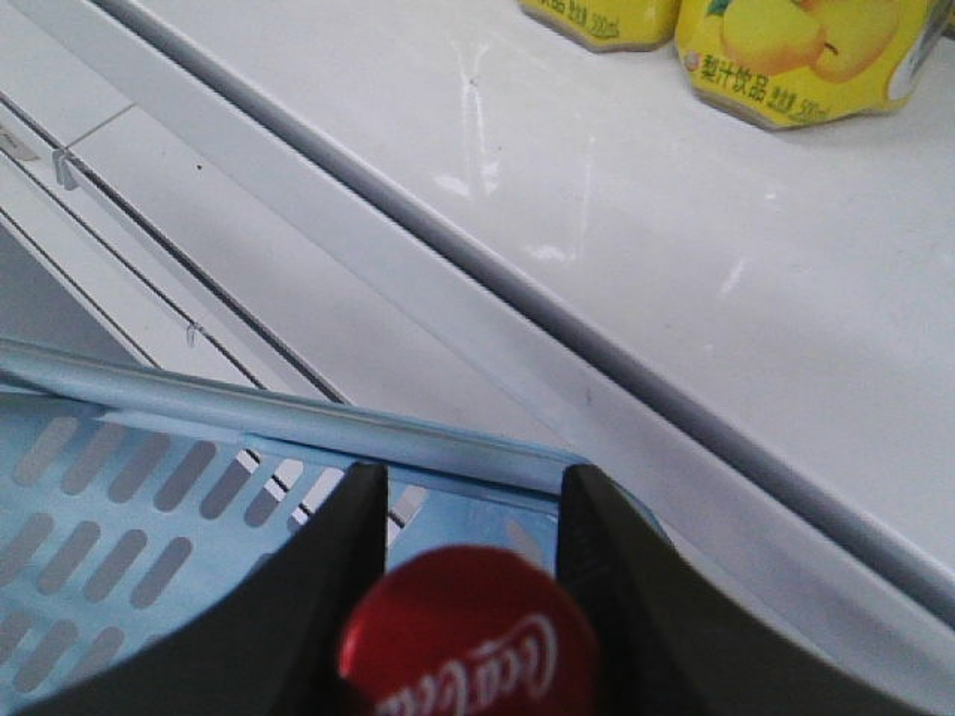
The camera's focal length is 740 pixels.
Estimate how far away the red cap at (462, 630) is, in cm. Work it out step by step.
Actual size ≈ 2.5 cm
Opposite edges: (345, 630), (590, 630)
Apparent size = 590 - 345 = 245 px
Distance = focal length * actual size / apparent size = 740 * 2.5 / 245 = 7.6 cm
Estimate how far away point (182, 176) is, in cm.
63.8
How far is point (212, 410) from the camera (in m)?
0.169
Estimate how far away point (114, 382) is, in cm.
17.7
